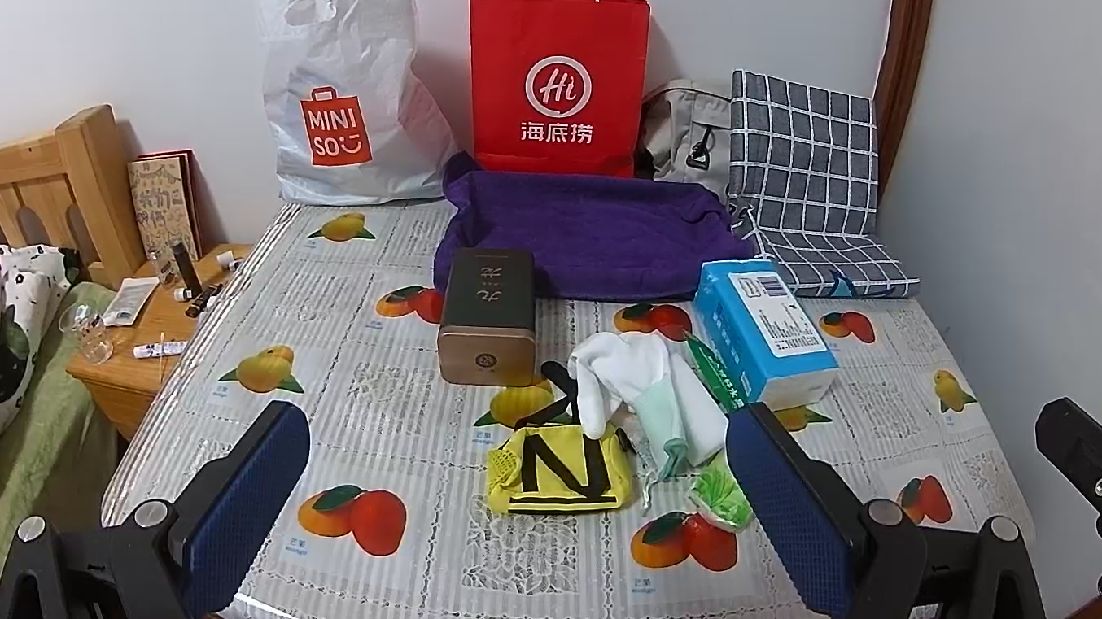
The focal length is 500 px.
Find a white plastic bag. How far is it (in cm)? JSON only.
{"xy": [362, 132], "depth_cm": 56.8}
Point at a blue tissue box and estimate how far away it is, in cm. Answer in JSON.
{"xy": [769, 346], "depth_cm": 39.6}
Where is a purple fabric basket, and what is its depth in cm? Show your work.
Pixel: (597, 236)
Endpoints: (451, 221), (752, 257)
Apparent span = √((752 − 451)² + (257 − 221)²) = 303 px
Physical span ≈ 34.2 cm
Depth = focal length × physical span ÷ apparent span = 500 × 34.2 ÷ 303 = 56.4 cm
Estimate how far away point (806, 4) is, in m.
0.635
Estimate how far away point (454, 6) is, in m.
0.664
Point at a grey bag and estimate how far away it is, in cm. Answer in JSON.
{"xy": [688, 115], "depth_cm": 65.4}
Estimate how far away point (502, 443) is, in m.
0.383
